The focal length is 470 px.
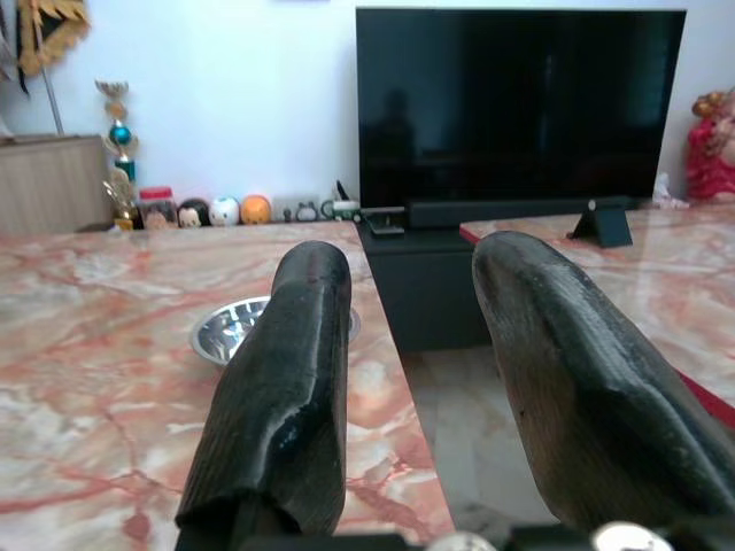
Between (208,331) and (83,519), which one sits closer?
(83,519)

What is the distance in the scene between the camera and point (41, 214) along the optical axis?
115.6 centimetres

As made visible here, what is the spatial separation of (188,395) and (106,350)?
14.1cm

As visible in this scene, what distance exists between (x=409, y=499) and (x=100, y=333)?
399 millimetres

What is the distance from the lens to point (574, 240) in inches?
31.37

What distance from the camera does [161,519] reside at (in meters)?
0.275

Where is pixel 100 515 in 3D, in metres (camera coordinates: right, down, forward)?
(-0.159, 0.147, 0.279)

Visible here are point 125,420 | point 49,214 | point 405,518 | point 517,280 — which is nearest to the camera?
point 517,280

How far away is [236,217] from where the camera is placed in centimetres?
154.6

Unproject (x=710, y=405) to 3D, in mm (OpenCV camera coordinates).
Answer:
(287, 110, 378)

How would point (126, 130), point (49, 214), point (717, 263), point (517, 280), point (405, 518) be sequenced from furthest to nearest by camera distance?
point (126, 130)
point (49, 214)
point (717, 263)
point (405, 518)
point (517, 280)

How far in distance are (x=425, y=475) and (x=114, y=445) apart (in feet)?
0.741

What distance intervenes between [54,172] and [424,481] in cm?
131.8

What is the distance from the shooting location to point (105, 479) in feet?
1.006

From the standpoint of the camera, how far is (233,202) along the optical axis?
1.537 meters

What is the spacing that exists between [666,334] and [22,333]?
69.7cm

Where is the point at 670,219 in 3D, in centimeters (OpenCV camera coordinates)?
(61.7, -10.7, 91.8)

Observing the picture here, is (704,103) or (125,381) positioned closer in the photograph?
(125,381)

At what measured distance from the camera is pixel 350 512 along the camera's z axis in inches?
10.96

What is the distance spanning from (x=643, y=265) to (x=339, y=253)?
0.703 m

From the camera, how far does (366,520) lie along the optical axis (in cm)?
27.3

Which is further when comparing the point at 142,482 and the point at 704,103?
the point at 704,103

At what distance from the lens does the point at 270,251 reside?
2.592 ft
